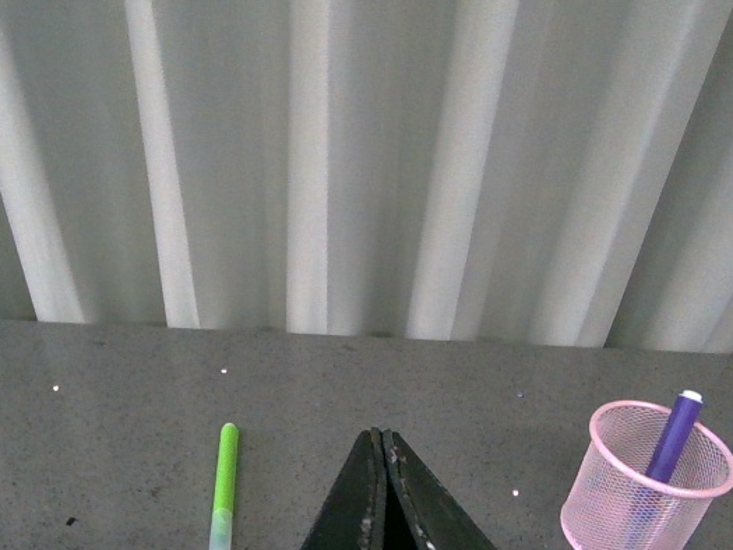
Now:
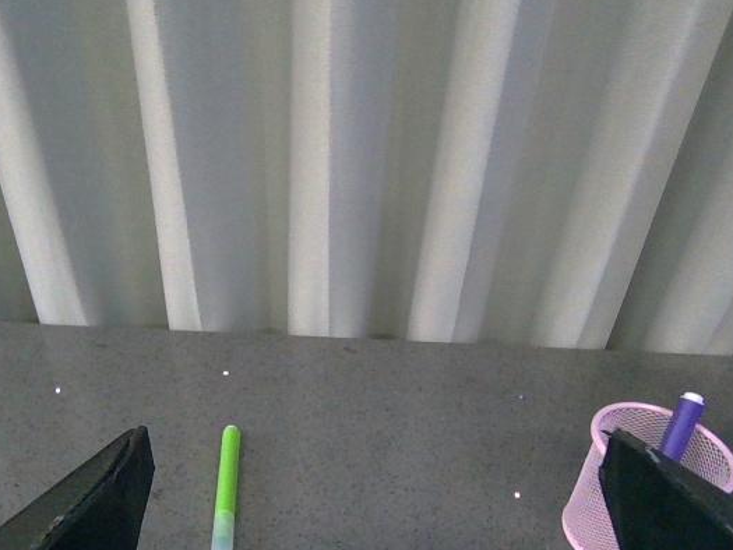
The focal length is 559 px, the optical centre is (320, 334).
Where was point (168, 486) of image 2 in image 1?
[166, 484]
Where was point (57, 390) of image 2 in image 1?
[55, 388]
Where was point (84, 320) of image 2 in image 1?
[82, 318]
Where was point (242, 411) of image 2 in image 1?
[240, 409]
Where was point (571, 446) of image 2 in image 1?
[570, 444]
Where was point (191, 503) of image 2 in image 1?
[189, 501]
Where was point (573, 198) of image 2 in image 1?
[572, 196]
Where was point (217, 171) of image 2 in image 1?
[215, 168]
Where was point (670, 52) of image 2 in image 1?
[670, 49]
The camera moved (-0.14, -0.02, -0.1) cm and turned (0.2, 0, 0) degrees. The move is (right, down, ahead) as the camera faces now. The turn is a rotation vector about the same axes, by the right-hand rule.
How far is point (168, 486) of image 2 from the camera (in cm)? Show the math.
Same point in image 1: (166, 484)
Lens distortion: small
With the camera's turn undone = (166, 484) rotated by (-0.2, 0, 0) degrees = (166, 486)
Parallax in x = 166 - 168 = -2 px, too small to triangulate
Depth ~ 45.9 cm
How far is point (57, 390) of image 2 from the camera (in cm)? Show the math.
Same point in image 1: (55, 388)
Lens distortion: small
With the camera's turn undone = (55, 388) rotated by (-0.2, 0, 0) degrees = (55, 390)
Parallax in x = 55 - 57 = -2 px, too small to triangulate
Depth ~ 56.6 cm
